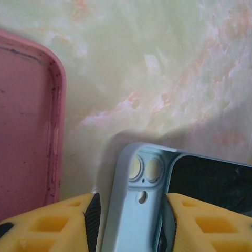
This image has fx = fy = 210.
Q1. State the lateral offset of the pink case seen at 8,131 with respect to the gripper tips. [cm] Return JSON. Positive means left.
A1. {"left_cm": 4.8}

